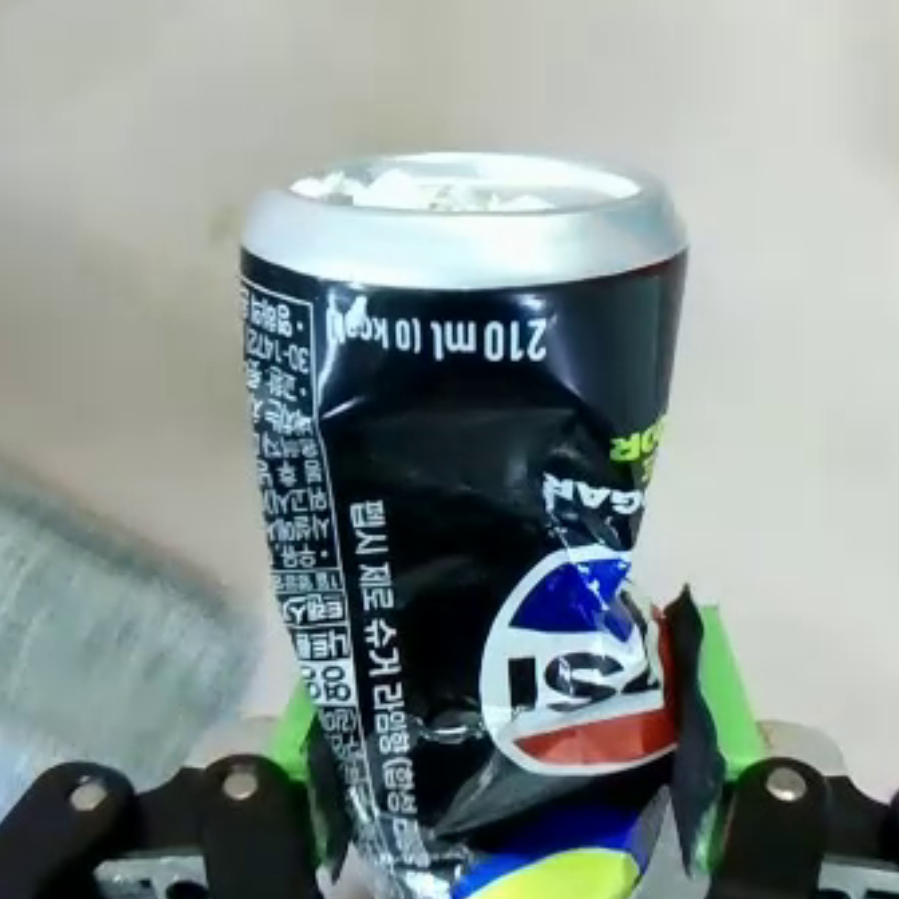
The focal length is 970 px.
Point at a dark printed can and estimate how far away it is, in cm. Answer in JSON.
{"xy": [464, 317], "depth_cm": 9.7}
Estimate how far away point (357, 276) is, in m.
0.10
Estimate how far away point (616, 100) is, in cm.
21.3
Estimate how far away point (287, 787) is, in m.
0.11
